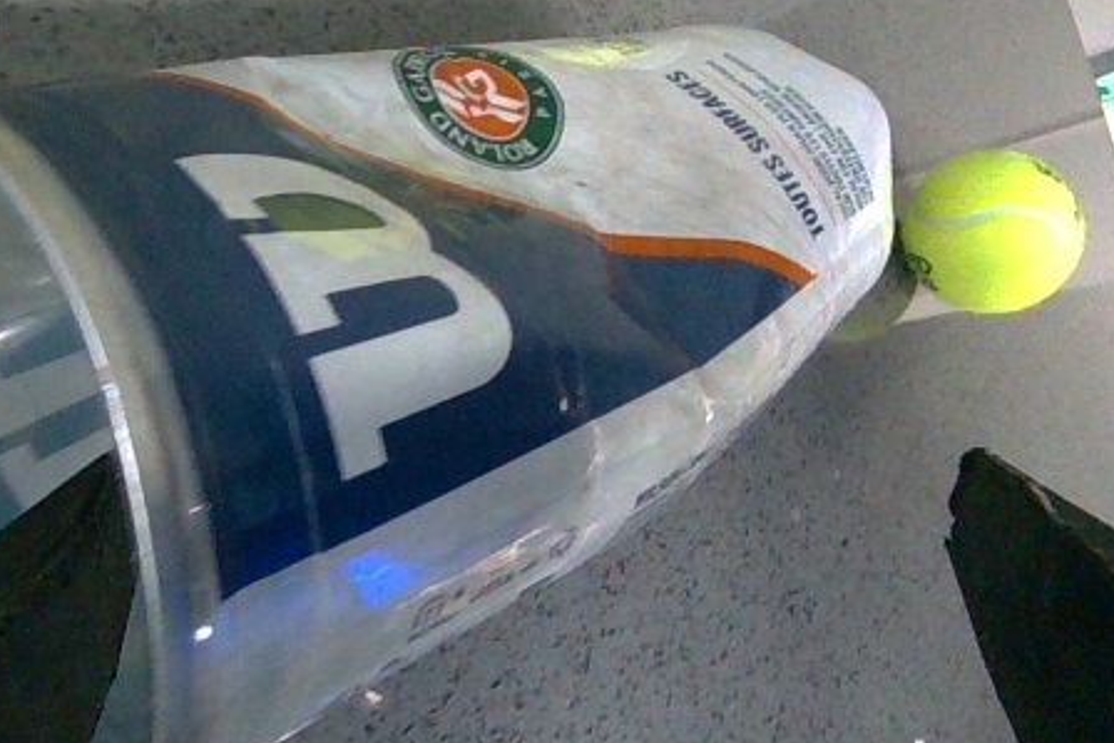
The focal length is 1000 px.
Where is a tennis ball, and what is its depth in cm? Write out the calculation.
Pixel: (990, 227)
Endpoints: (934, 172), (1053, 291)
Span in pixels = sqrt((1053 - 934)**2 + (291 - 172)**2) = 168 px
True span ~ 6.6 cm
Distance from the camera = focal length * true span / span in pixels = 1000 * 6.6 / 168 = 39.3 cm
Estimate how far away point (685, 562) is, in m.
0.249
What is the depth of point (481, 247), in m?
0.120
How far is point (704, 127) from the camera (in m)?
0.179
